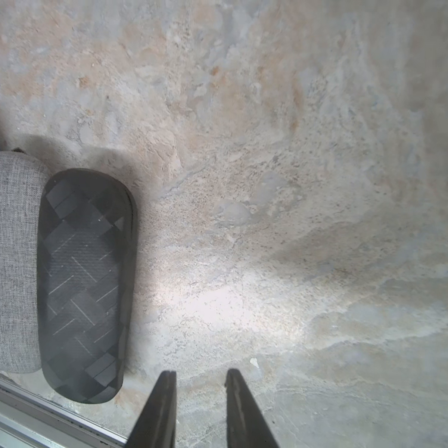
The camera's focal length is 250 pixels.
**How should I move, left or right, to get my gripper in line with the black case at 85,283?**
left

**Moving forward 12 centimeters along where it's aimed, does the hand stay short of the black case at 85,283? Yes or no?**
no

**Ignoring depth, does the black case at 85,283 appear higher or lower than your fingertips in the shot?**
higher

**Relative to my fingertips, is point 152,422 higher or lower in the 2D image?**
lower

